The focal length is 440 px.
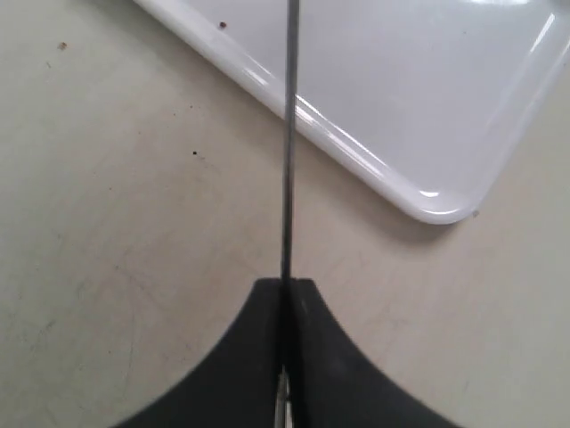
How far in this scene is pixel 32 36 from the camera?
0.21 meters

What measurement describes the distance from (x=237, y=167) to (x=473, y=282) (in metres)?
0.14

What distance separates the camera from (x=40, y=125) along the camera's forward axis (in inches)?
8.21

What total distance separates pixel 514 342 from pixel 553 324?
2.7 centimetres

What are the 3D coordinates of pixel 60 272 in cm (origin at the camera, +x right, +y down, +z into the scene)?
(-10.1, 3.5, 20.1)

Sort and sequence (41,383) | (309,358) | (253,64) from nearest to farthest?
(309,358), (41,383), (253,64)

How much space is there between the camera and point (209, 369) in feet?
0.24

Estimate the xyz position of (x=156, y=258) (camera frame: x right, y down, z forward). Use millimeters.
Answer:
(-60, 30, 209)

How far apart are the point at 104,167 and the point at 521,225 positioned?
0.23 meters

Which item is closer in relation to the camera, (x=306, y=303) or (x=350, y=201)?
(x=306, y=303)

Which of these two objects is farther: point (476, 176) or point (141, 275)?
point (476, 176)

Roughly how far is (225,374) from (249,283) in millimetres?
144

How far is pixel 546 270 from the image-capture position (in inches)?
9.73

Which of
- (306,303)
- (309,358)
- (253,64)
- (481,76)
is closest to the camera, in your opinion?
(309,358)

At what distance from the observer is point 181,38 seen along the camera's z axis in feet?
0.75

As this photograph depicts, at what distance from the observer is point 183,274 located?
0.21 metres

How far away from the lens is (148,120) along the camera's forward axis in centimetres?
21.8

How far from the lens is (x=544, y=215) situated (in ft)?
0.83

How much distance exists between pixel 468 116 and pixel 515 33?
0.06m

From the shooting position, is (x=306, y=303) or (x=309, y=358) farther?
(x=306, y=303)

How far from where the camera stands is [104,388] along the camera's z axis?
0.20 m

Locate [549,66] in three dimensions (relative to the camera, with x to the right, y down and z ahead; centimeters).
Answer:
(16.0, -7.7, 26.6)

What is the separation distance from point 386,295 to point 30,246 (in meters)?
0.17
